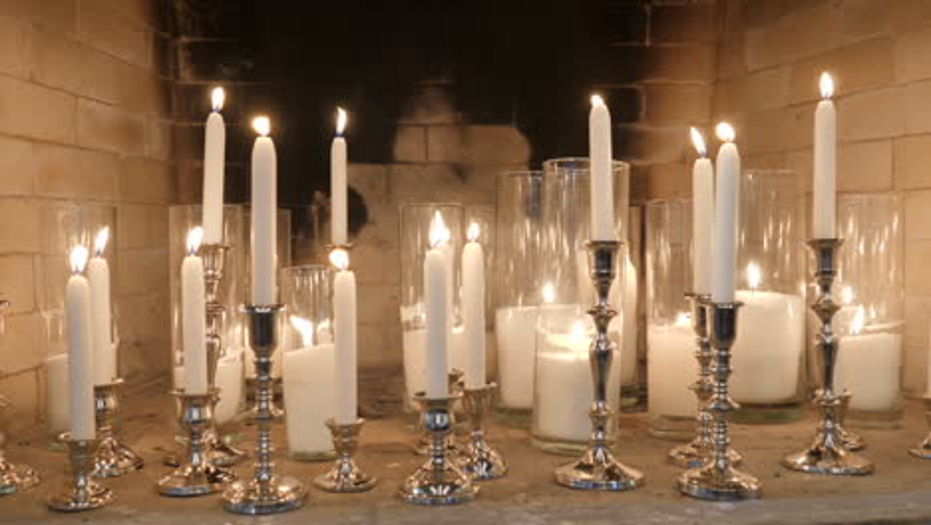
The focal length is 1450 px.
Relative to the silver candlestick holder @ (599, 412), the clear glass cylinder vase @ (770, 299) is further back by 0.28 meters.
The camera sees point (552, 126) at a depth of 2.00 meters.
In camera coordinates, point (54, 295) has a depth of 1.47 meters.
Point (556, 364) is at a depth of 1.39 meters.
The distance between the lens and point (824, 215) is 1.28 meters.
